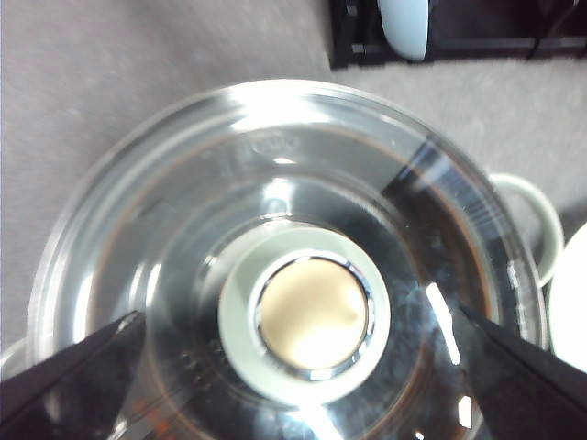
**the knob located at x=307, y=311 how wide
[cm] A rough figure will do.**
That'd be about 4 centimeters.

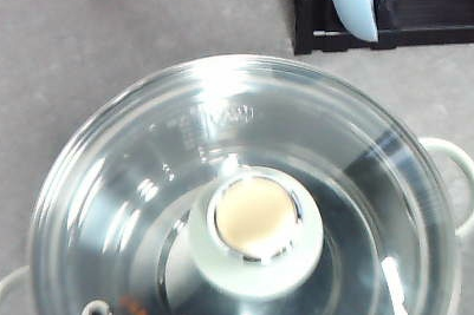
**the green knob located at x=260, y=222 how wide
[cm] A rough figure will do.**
That'd be about 7 centimeters.

